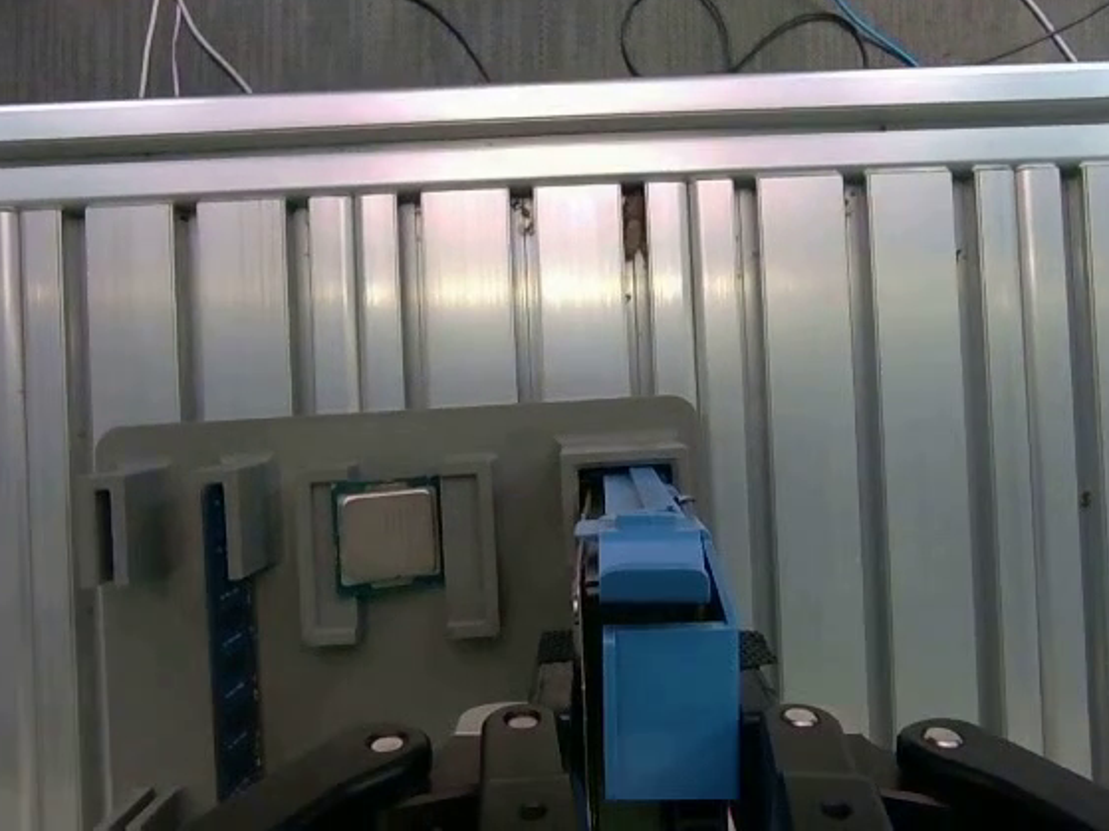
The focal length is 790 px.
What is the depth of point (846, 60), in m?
1.138
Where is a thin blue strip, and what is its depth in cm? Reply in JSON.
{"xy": [219, 643], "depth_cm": 24.4}
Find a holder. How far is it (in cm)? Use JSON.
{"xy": [520, 435], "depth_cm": 26.9}
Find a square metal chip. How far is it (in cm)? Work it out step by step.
Location: (389, 538)
Edge pixels: (385, 484), (389, 585)
Size in pixels = √((389 − 385)² + (585 − 484)²) = 101 px
True size ≈ 3.3 cm
Depth = focal length × true size / size in pixels = 790 × 3.3 / 101 = 25.8 cm
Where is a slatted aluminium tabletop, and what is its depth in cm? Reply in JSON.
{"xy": [917, 377], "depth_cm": 28.2}
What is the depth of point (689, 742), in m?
0.119
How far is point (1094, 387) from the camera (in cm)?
28.4
